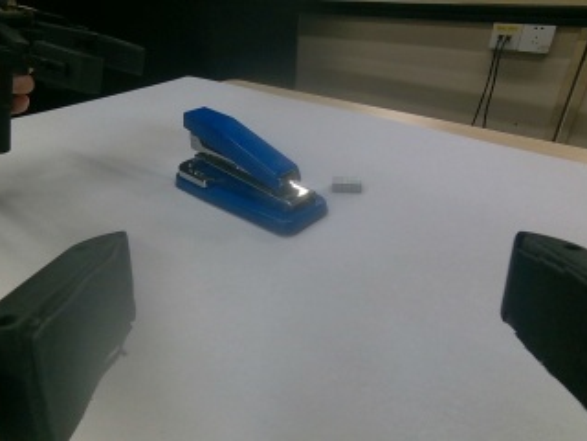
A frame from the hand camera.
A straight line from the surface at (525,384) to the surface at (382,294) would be 7.7 cm long.
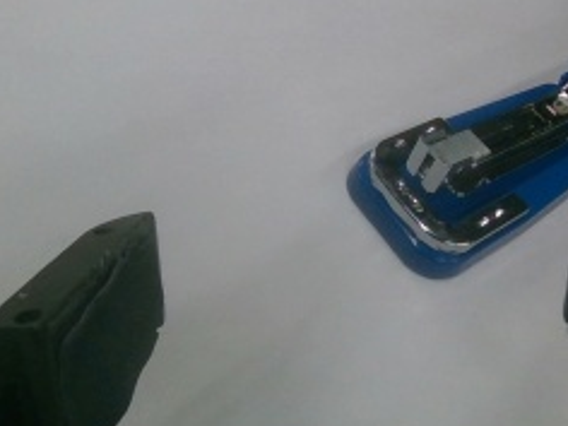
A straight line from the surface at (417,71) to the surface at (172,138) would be 12.7 cm long.
